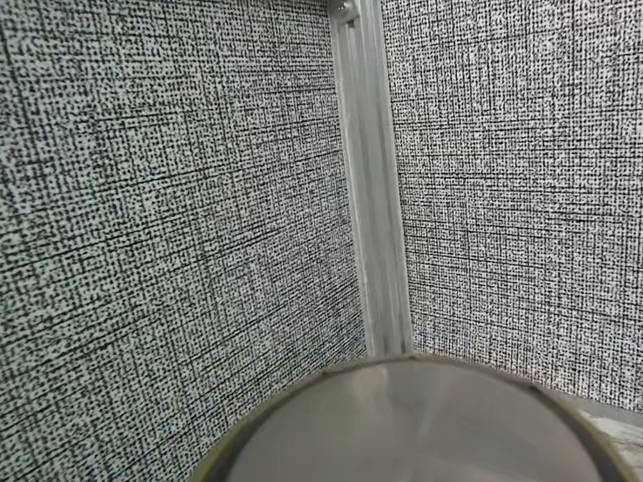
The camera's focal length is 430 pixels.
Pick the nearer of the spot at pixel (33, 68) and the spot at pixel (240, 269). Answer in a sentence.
In this photo, of the spot at pixel (33, 68) and the spot at pixel (240, 269), the one closer to the camera is the spot at pixel (33, 68).

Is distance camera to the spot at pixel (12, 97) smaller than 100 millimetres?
no

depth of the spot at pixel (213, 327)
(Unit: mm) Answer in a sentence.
As far as I can tell, the spot at pixel (213, 327) is 375 millimetres from the camera.

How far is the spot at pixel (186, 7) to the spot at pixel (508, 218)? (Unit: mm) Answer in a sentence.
In the real scene, the spot at pixel (186, 7) and the spot at pixel (508, 218) are separated by 317 millimetres, point to point.

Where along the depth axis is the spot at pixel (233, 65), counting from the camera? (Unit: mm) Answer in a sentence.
The z-distance from the camera to the spot at pixel (233, 65) is 361 millimetres.

